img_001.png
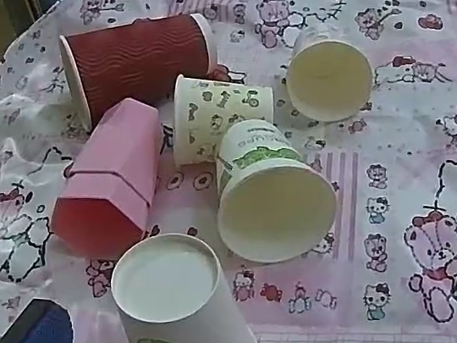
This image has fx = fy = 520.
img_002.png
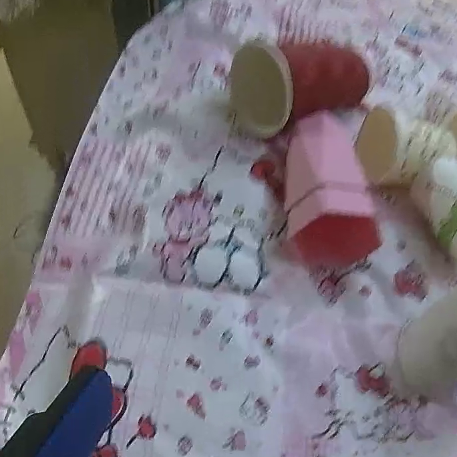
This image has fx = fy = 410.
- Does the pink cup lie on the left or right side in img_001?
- Left.
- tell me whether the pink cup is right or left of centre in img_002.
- Right.
